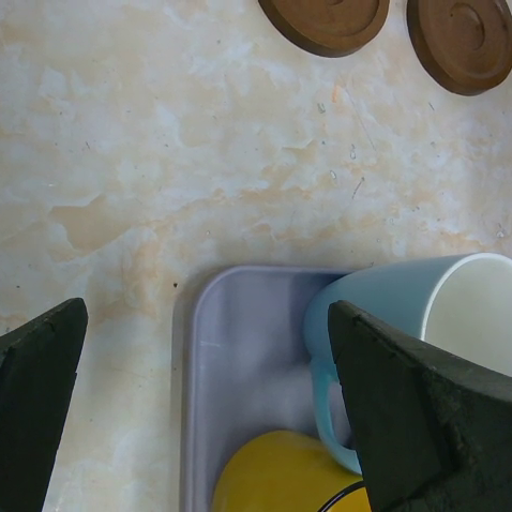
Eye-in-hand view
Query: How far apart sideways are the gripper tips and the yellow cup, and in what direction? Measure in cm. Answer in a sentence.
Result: That's 3.6 cm to the right.
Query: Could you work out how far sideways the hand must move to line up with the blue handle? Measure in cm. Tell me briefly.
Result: 6.0 cm to the right, more or less.
